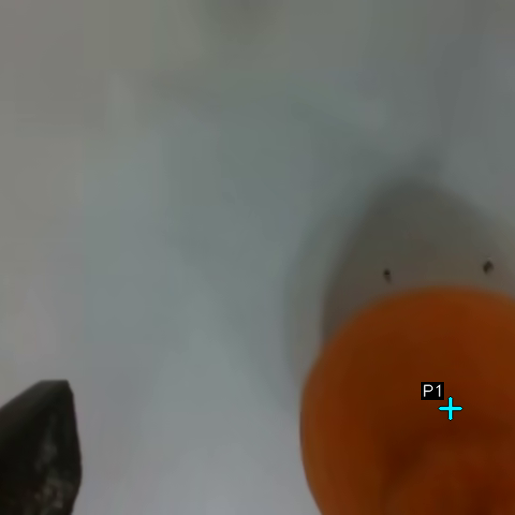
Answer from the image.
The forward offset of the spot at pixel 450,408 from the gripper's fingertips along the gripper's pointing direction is 1.7 inches.
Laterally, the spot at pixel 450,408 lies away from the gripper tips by 1.6 inches to the right.
